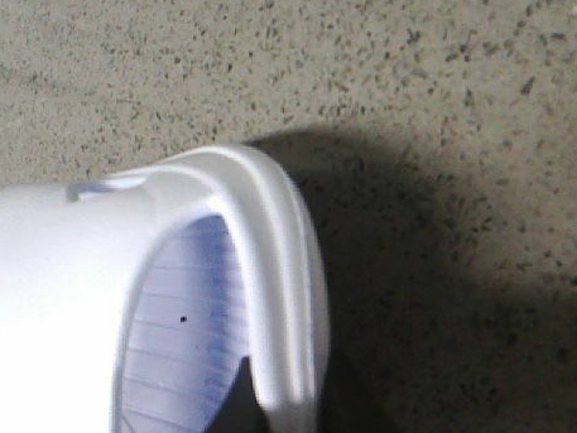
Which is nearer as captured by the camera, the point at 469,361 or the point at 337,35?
the point at 469,361

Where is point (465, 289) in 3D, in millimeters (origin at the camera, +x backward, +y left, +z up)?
(-138, -40, -16)

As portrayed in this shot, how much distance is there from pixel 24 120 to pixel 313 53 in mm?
202

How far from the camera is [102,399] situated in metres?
0.128

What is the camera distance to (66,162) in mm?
285

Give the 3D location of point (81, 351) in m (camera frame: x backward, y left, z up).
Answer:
(-0.133, 0.045, -0.029)

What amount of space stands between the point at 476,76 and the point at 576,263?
0.156ft

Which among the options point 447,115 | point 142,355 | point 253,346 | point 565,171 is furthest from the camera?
point 142,355

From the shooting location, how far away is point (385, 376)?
5.94 inches

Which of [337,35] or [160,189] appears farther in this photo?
[337,35]

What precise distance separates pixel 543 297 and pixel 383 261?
4.1cm

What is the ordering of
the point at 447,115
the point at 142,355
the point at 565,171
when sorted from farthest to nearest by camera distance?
the point at 142,355, the point at 447,115, the point at 565,171

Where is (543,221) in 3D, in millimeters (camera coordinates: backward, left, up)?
(-127, -52, -1)

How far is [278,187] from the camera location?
118mm

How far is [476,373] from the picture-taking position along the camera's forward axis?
134mm

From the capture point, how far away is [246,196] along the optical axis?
0.117 meters

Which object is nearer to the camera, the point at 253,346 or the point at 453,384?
the point at 253,346

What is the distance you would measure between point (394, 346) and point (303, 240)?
0.054 meters

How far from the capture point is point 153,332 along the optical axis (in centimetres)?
16.7

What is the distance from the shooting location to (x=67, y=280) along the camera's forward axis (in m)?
0.143

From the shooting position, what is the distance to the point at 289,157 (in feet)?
0.596

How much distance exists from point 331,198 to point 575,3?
7.3 centimetres
